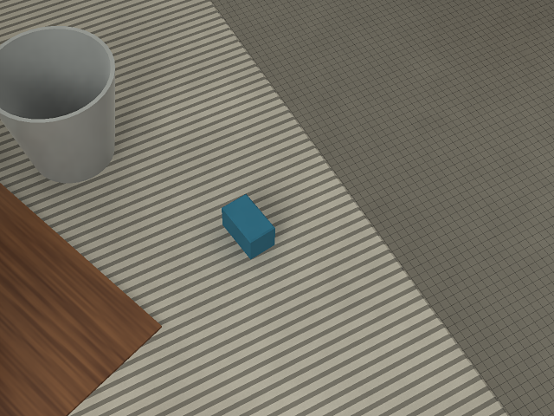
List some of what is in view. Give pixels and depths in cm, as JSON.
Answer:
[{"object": "cup", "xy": [57, 88], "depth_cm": 58.8}]

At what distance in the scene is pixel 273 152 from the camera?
602 mm

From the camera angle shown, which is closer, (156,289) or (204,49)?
(156,289)

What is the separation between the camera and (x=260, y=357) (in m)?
0.506

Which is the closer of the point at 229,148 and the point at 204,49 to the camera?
the point at 229,148

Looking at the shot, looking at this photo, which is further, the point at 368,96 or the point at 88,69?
the point at 368,96

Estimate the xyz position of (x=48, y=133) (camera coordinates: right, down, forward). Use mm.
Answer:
(-155, -50, 514)

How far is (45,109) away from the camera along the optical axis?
594 mm

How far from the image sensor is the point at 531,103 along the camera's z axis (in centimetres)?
181.1

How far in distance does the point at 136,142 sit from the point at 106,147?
0.038 metres

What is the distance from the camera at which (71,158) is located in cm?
54.8

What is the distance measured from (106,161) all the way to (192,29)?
164mm

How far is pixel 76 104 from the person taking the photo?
601 millimetres

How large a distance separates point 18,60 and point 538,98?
1514mm

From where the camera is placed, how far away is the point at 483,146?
1736 mm

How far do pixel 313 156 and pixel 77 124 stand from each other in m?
0.185

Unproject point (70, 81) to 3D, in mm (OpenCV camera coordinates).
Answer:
(-158, -97, 584)

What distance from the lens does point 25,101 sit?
0.575 meters
